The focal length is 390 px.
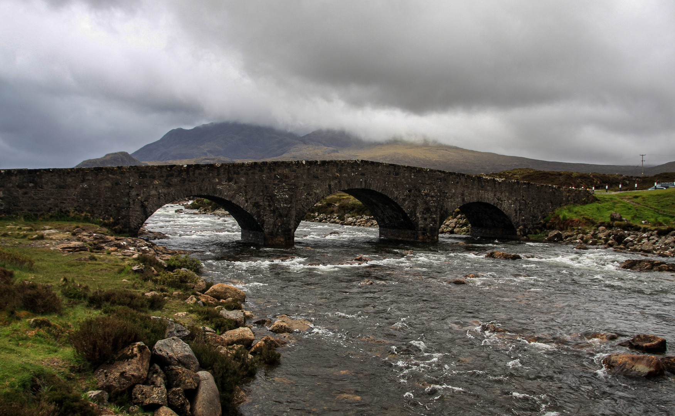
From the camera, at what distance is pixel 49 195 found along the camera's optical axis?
1986 cm

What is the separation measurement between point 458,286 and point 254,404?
10767 millimetres

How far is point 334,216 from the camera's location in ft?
176

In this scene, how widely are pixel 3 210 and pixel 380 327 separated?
19819mm

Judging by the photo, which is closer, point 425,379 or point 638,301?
point 425,379

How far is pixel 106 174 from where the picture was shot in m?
21.0

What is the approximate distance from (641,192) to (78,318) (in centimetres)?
5097

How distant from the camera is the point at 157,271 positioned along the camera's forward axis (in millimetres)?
12570

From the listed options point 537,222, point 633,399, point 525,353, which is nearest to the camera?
point 633,399

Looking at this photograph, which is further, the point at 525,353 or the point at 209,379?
the point at 525,353

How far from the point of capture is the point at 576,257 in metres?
23.3

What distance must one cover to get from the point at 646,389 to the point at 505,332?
3089 mm

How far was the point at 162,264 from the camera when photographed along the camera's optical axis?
46.0 feet

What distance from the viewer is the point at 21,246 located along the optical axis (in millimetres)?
13125

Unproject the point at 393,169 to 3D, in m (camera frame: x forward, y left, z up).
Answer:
(29.36, -4.21, 2.91)

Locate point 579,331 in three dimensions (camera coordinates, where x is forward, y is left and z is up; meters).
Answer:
(10.13, -6.34, -3.24)

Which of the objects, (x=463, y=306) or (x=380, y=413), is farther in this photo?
(x=463, y=306)

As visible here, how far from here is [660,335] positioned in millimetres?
9930

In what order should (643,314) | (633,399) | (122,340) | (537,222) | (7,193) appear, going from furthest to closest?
1. (537,222)
2. (7,193)
3. (643,314)
4. (633,399)
5. (122,340)

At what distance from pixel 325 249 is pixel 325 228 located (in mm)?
18233

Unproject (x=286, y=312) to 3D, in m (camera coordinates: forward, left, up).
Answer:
(10.90, 1.43, -2.96)

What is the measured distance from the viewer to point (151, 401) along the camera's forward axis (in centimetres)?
484

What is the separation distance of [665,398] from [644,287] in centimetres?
1089
